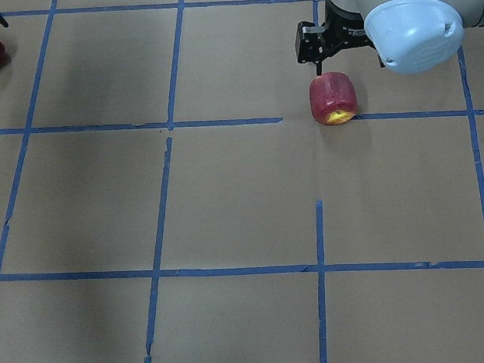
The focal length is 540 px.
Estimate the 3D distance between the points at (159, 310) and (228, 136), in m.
0.278
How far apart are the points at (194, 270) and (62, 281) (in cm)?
19.5
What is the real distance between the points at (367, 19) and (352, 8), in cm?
11.9
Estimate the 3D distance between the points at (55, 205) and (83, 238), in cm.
7.2
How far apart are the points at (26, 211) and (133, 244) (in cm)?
18.5
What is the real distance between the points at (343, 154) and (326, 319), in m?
0.248
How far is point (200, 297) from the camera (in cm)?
77.6
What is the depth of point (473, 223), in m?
0.802
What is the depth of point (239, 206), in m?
0.831
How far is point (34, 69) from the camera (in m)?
0.951
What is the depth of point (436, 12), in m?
0.455
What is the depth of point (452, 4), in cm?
47.2
